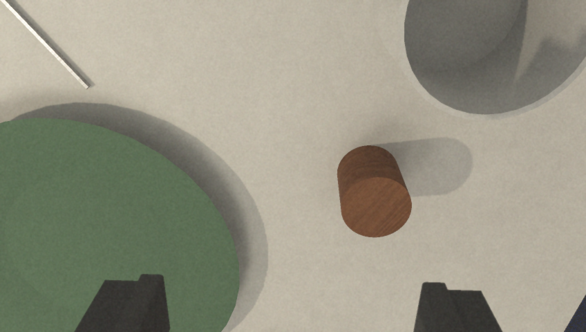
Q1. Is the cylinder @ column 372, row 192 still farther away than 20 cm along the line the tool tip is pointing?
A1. Nope.

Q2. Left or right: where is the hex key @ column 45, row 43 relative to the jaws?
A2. Left.

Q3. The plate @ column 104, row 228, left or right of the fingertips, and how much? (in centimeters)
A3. 15 cm to the left.

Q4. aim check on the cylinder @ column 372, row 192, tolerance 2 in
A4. Nope.

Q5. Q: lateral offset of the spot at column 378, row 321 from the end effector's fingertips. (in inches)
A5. 3 in to the right.

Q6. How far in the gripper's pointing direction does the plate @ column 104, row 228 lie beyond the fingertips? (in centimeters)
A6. 20 cm.

